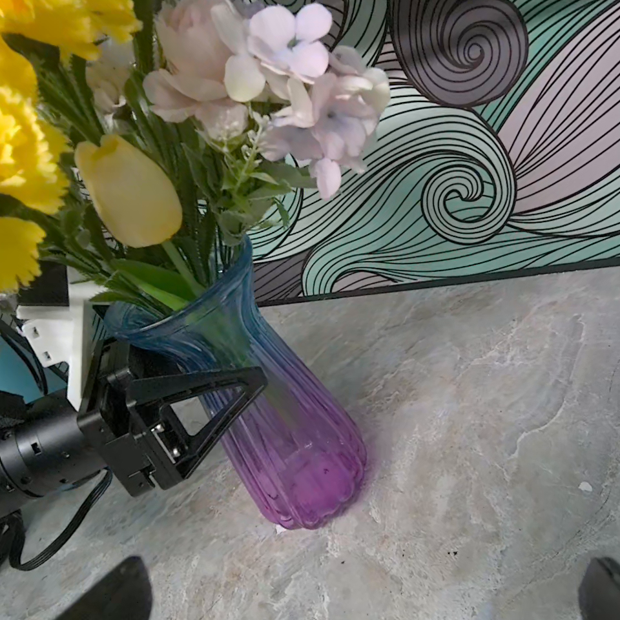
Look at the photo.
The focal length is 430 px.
In the image seen by the wrist camera, must the arm shift upward or downward to aim at the lilac blooms @ x=298, y=86? Return JSON. -> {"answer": "up"}
What distance along the pointing axis separates the jaws from the yellow tulip @ x=130, y=186, in m? Return JSON. -> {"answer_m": 0.130}
Estimate how far the lilac blooms @ x=298, y=86 sits to the left or right of the gripper tips. Use m. Return JSON. Use signs: + is right. -> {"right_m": -0.029}
Which way, up or down in its own camera frame, should the end effector shift to point directly at the yellow tulip @ x=130, y=186? Return JSON. -> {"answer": "up"}
Q: lateral offset of the yellow tulip @ x=130, y=186 from the end effector's fingertips. Use m. Return JSON. Count right as positive. -> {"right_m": -0.100}
How far does the TCP still need to travel forward to reach the level of the lilac blooms @ x=298, y=86, in m? Return JSON. -> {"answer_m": 0.158}
